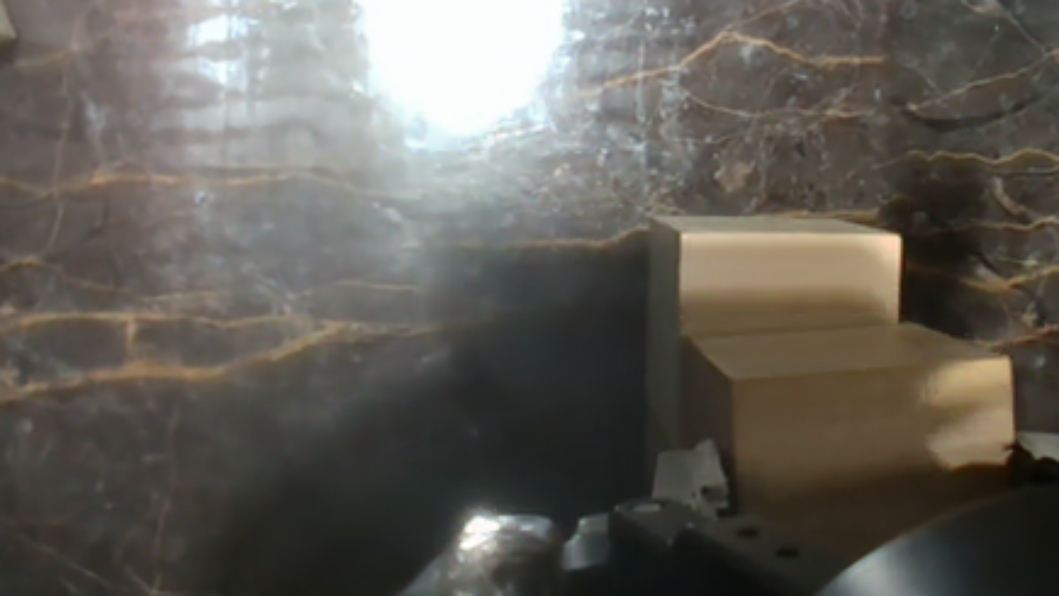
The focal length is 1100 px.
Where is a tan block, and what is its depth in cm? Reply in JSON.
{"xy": [855, 417], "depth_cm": 18.0}
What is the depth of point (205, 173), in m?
0.264
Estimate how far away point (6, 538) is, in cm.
26.3
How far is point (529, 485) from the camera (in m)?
0.283
